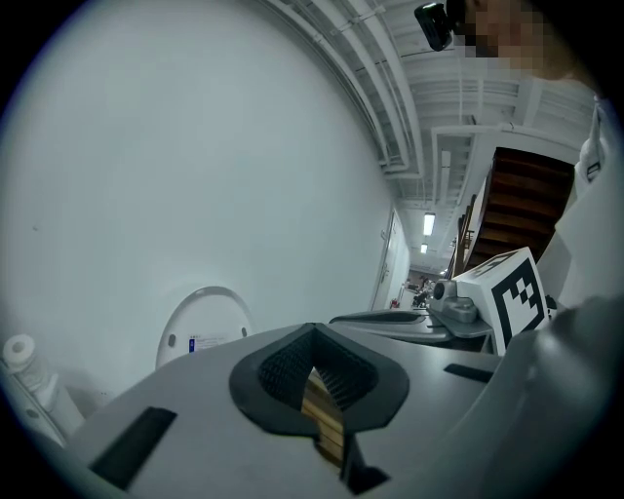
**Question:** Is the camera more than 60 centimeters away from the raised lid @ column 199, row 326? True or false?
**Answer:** false

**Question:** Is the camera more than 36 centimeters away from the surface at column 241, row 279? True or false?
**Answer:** true

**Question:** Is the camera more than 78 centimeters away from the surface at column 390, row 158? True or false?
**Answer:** true

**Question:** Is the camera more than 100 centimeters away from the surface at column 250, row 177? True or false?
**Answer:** false

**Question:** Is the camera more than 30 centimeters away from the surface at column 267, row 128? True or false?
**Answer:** true

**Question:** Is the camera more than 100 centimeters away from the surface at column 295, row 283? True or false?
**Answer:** false

